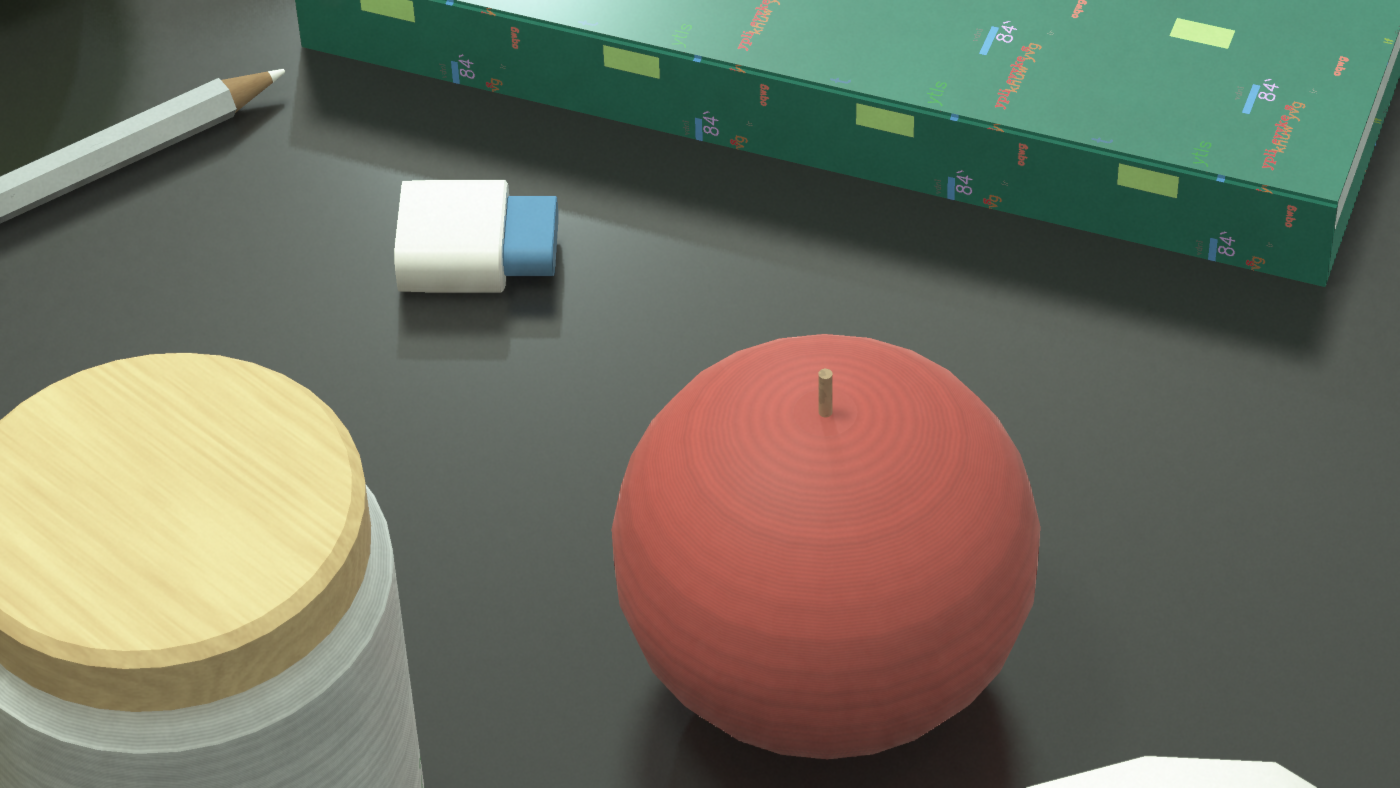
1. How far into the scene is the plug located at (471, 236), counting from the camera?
~790 millimeters
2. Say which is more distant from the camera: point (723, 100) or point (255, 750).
Point (723, 100)
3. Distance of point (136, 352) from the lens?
~787 millimeters
